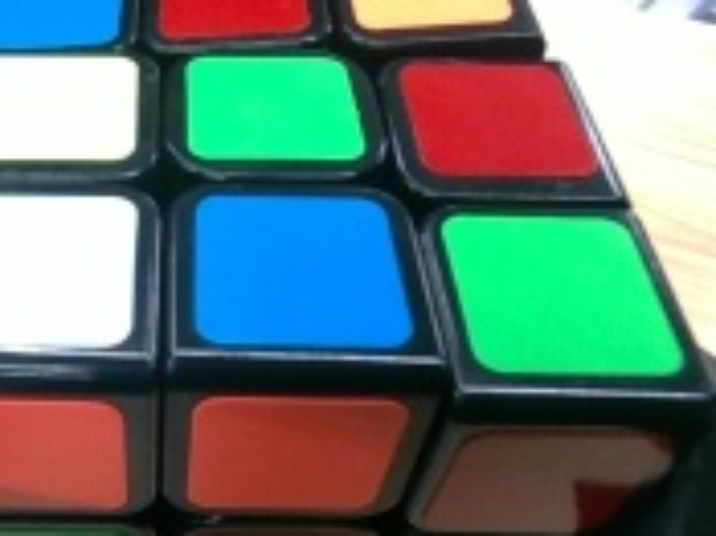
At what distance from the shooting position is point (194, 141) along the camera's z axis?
0.081 m

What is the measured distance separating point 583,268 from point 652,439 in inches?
0.58

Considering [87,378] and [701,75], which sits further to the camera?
[701,75]

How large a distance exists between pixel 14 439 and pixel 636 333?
0.050m

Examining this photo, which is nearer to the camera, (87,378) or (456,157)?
(87,378)

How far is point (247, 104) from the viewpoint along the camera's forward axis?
0.085 meters

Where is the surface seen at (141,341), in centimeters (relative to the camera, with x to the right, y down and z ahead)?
(-1.6, 0.6, 6.5)

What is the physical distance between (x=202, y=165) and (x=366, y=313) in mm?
21

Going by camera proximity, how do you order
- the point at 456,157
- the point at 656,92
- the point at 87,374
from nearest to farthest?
the point at 87,374 → the point at 456,157 → the point at 656,92

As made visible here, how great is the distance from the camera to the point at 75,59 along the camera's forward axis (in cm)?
8.7

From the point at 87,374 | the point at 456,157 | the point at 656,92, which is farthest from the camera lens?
the point at 656,92

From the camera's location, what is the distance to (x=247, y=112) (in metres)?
0.084

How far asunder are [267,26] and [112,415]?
0.047 m

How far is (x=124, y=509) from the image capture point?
0.248ft

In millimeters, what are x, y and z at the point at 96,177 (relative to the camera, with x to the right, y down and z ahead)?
(-23, -8, 76)

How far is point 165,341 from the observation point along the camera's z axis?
6.6cm

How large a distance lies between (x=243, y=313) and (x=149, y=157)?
0.020 meters

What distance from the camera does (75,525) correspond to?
0.251 feet

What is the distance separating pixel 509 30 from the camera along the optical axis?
0.098 m

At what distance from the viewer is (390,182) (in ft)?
0.273

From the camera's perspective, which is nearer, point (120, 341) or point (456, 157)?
point (120, 341)

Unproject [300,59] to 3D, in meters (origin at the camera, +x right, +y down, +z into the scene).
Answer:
(-0.006, -0.021, 0.091)
